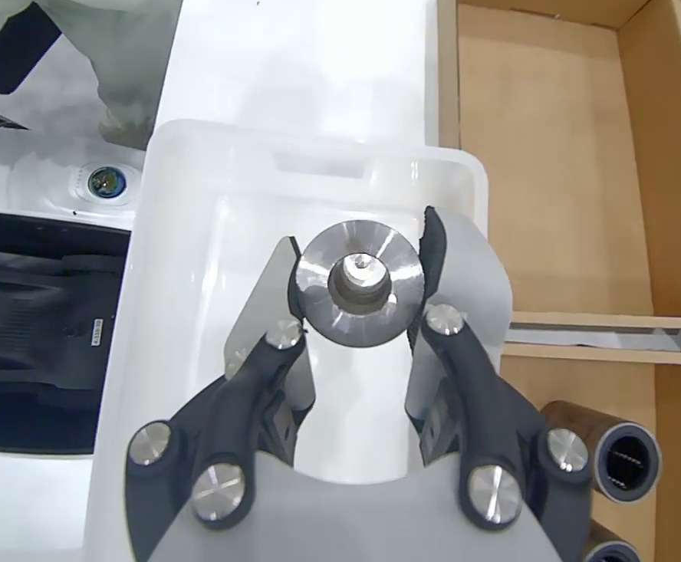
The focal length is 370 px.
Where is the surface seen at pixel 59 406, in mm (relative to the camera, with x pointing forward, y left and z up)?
(603, 430, -192)

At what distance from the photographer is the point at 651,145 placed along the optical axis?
0.298 metres

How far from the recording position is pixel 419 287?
4.32 inches

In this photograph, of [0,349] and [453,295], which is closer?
[453,295]

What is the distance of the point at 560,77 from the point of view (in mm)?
320

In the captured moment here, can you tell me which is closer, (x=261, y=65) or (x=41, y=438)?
(x=261, y=65)

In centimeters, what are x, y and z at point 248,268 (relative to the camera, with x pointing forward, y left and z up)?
(29.7, 7.3, 1.0)

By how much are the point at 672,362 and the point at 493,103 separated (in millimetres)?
256

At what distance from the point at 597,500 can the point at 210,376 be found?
32.4cm

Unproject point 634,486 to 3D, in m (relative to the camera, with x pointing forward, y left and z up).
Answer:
(0.227, -0.192, -0.137)

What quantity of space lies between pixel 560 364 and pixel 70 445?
0.618 meters

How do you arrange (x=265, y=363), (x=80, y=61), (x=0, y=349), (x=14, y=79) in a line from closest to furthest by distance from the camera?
(x=265, y=363), (x=14, y=79), (x=0, y=349), (x=80, y=61)

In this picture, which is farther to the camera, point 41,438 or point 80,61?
point 80,61

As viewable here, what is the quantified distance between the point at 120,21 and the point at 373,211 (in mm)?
441

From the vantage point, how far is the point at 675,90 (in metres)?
0.271

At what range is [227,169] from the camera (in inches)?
10.45

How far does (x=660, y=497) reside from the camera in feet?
0.938

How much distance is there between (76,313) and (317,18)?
0.563 m

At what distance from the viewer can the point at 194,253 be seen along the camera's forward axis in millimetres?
295

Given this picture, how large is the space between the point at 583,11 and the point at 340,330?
42.7 cm

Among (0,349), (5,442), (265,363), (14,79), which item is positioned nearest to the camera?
(265,363)

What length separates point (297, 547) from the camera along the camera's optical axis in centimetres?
5.7

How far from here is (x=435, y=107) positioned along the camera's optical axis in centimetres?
31.7
